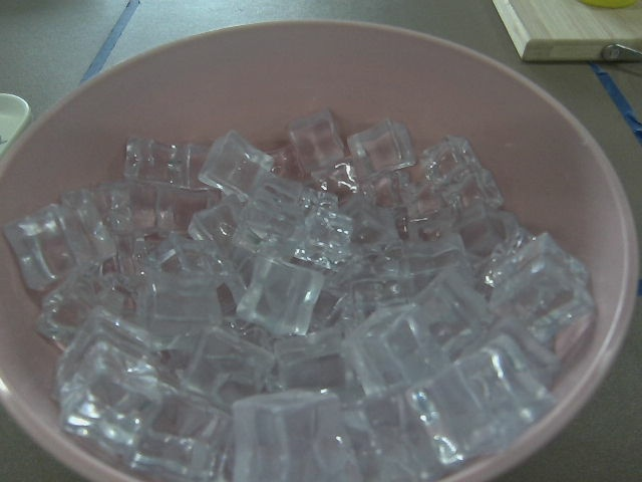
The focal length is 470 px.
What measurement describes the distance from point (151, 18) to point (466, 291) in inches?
16.12

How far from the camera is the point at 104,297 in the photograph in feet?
0.540

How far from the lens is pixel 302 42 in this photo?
0.215 m

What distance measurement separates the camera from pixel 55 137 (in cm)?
17.3

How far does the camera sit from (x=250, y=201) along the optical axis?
20.0 centimetres

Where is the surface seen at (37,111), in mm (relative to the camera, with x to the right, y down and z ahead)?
(-207, -96, 339)

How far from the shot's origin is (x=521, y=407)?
103 millimetres

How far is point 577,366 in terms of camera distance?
0.121 m

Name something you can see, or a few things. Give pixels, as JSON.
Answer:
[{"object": "ice", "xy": [301, 302]}]

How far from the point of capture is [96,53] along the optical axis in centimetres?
38.9

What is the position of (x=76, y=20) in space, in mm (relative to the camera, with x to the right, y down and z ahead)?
(-224, -204, 425)

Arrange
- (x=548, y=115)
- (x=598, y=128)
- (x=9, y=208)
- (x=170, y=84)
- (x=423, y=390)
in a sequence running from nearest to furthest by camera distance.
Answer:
(x=423, y=390)
(x=9, y=208)
(x=548, y=115)
(x=170, y=84)
(x=598, y=128)

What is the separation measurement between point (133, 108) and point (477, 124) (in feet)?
0.489

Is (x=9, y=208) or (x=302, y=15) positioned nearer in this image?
(x=9, y=208)

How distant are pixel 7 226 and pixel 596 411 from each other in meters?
0.239

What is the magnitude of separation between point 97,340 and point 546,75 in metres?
0.363

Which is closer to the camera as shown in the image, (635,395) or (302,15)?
(635,395)

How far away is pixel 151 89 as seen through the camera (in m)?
0.200
